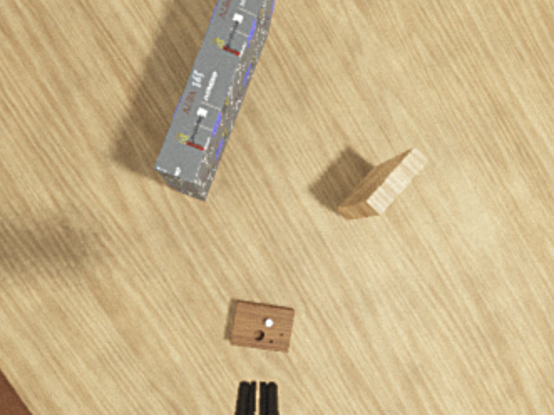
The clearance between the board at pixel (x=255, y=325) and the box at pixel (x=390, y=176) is 13.3cm.
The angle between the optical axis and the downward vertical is 9 deg.
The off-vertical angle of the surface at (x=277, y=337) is 89 deg.
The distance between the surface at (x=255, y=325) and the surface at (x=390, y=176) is 23.0cm.
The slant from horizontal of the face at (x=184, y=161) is 0 deg.
